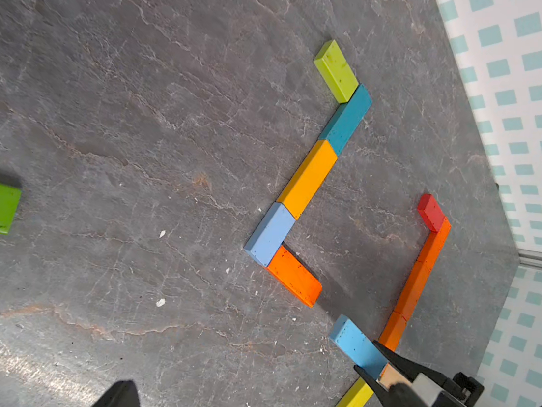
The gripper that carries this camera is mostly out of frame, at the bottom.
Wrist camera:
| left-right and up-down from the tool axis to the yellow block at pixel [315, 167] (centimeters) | 6.5 to the right / 3.6 down |
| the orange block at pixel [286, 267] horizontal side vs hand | right |
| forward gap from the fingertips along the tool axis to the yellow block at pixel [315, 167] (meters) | 0.294 |
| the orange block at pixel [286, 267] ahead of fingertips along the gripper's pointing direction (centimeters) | 24.0 |
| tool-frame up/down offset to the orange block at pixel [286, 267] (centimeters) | 12.6 down |
